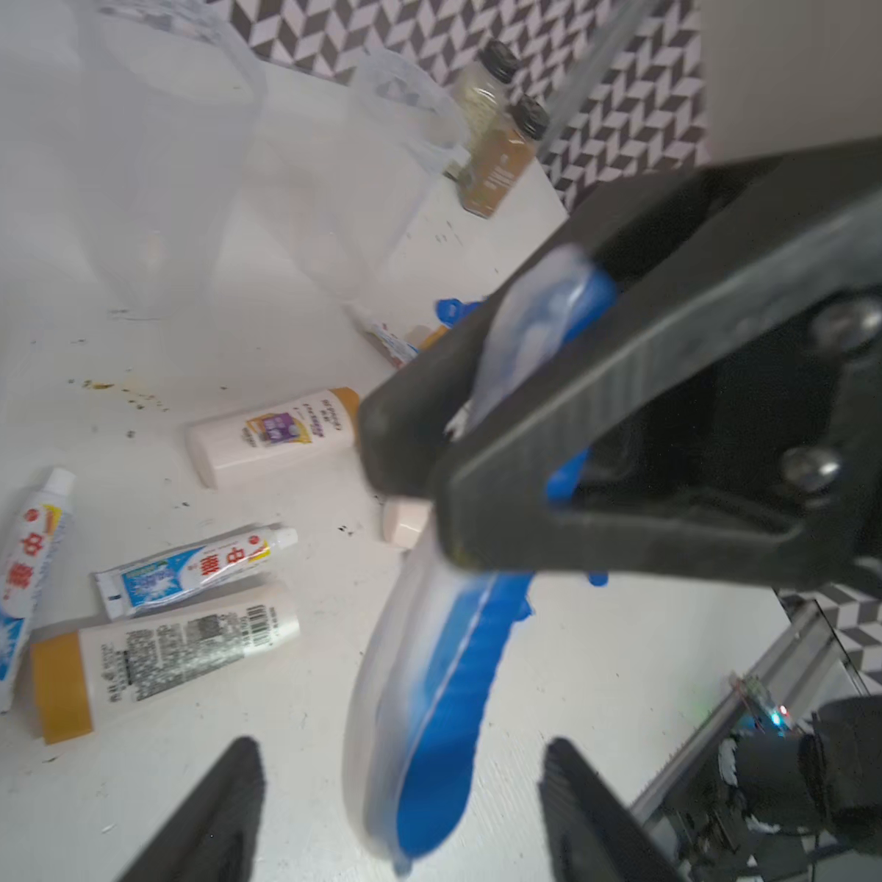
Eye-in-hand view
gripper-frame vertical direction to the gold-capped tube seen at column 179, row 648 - down
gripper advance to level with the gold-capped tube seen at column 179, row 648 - 0.12m
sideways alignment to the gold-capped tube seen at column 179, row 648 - 0.10m left
